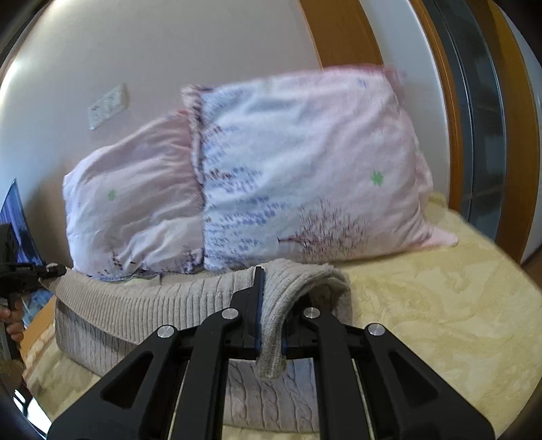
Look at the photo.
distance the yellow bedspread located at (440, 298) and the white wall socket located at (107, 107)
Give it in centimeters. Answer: 84.8 centimeters
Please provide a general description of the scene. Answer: The photo shows a bed with a yellow bedspread and floral-print pillows resting near the wall. A light, speckled piece of fabric is draped across the foreground, where dark gripper jaws are visible. A pale wall and wood-toned panels form the background.
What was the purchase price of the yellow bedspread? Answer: The purchase price of the bedspread cannot be determined from the photo.
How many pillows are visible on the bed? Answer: Two pillows.
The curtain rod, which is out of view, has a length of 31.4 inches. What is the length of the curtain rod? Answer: The length of the curtain rod is 31.4 inches.
